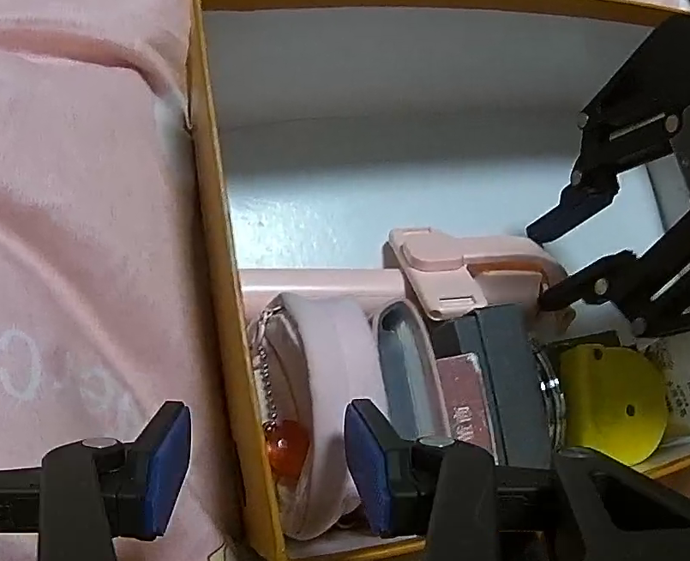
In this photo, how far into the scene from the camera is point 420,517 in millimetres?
102

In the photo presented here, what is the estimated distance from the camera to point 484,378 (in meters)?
0.226

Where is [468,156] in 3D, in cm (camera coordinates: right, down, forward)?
(6.9, -6.8, 34.3)

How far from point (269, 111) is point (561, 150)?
0.178 meters

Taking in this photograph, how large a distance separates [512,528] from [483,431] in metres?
0.119

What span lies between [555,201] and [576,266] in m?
0.039

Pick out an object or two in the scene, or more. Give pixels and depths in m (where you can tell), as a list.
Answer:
- pink holder (465, 265): 0.273 m
- orange-rimmed cardboard box (207, 206)

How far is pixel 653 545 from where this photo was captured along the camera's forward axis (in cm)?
6.6

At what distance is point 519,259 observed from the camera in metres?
0.287

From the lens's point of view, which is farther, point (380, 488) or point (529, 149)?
point (529, 149)

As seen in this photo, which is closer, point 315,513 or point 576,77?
point 315,513

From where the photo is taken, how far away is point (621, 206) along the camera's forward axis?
36.6cm

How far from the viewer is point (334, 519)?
18.5 centimetres

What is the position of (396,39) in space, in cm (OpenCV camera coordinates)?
(2.5, -10.9, 27.3)

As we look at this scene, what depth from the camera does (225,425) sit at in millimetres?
235

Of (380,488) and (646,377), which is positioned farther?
(646,377)

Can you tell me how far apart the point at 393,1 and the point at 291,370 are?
6.27 inches

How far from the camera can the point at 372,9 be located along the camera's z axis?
9.87 inches
